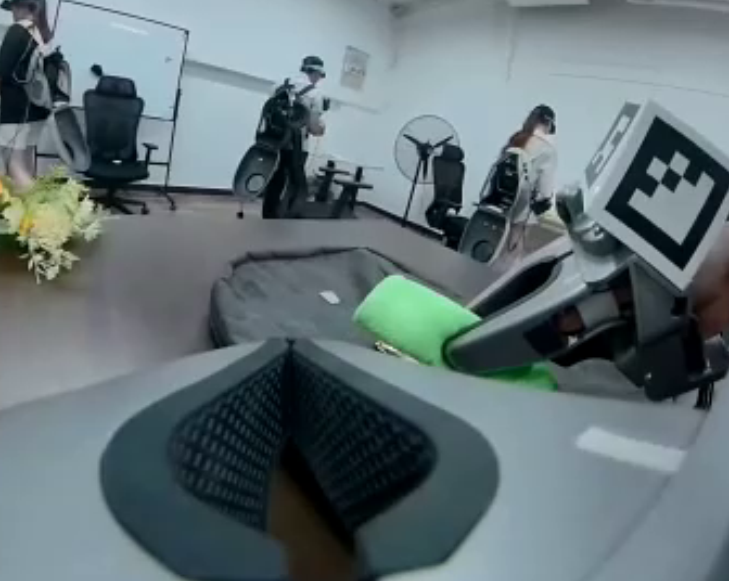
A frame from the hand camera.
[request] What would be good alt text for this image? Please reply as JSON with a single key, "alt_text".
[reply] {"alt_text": "Gripper's view of a table with a bright green item and a dark case, with people wearing backpacks in the room behind"}
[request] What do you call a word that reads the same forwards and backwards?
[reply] A word that reads the same in both directions is called a palindrome.
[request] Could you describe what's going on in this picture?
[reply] A gripper is working at a table, with a bright green soft item lying next to a dark fabric case and some flowers off to the left. Behind the table, people wearing backpacks stand around a white-walled room with office chairs, a whiteboard and a large fan.
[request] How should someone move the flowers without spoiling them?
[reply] Gently, without squashing the petals.
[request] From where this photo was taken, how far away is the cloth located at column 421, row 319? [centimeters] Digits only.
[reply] 23
